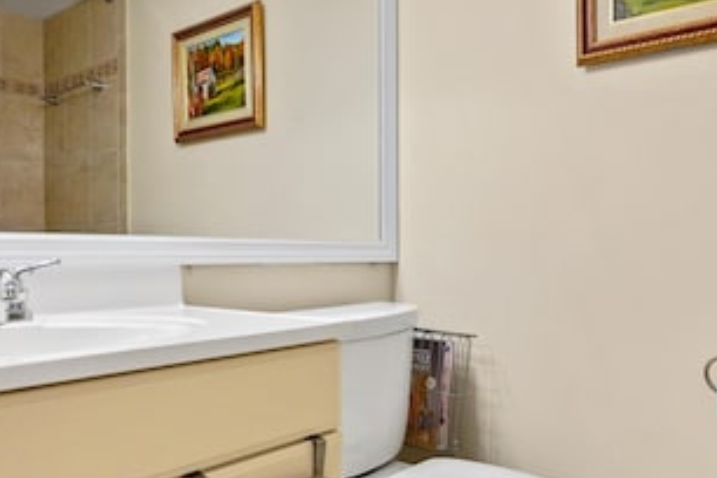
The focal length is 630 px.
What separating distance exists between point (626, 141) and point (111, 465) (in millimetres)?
1241

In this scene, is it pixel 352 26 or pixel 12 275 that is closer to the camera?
pixel 12 275

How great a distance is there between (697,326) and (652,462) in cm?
32

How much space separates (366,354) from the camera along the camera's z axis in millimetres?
1416

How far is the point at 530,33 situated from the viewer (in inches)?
62.5

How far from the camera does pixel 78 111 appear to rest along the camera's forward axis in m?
1.23

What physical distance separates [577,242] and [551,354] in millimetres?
282

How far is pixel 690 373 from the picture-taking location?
134 cm

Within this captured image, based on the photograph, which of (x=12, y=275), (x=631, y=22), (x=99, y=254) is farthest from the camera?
(x=631, y=22)

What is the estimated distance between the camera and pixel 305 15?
5.58 feet

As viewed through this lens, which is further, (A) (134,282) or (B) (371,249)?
(B) (371,249)

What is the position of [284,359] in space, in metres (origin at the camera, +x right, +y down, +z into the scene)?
(-0.11, 0.18, 0.92)

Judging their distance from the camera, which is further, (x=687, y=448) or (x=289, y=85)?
(x=289, y=85)

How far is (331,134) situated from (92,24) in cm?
67

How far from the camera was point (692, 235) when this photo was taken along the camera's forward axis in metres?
1.35

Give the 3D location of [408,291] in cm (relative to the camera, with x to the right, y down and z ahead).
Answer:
(15, 16, 184)

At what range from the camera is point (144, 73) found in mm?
1358

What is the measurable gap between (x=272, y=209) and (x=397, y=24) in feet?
2.32

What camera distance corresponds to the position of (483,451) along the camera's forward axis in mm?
1667

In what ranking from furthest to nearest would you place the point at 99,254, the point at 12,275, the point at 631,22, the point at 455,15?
1. the point at 455,15
2. the point at 631,22
3. the point at 99,254
4. the point at 12,275

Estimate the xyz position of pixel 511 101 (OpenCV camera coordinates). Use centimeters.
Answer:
(39, -35, 162)

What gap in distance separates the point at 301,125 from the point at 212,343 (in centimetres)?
98

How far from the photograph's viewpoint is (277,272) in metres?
1.57
